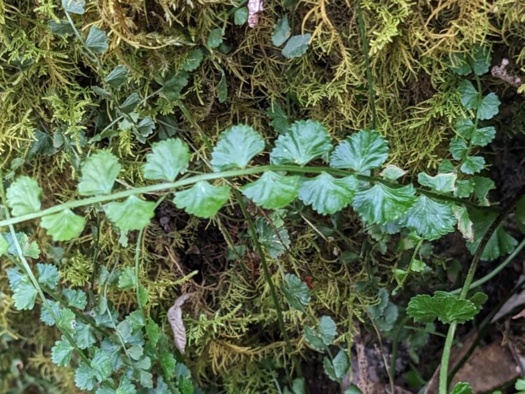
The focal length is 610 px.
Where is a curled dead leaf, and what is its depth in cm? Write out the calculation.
Position in the image: (179, 321)
Edges: (179, 297), (181, 352)
Apparent span = √((181 − 179)² + (352 − 297)²) = 55 px
Actual span ≈ 1.4 cm
Depth = focal length × actual span / apparent span = 610 × 1.4 / 55 = 15.5 cm
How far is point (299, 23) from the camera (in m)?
0.13
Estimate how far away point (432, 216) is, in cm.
11.8
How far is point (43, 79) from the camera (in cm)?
13.8
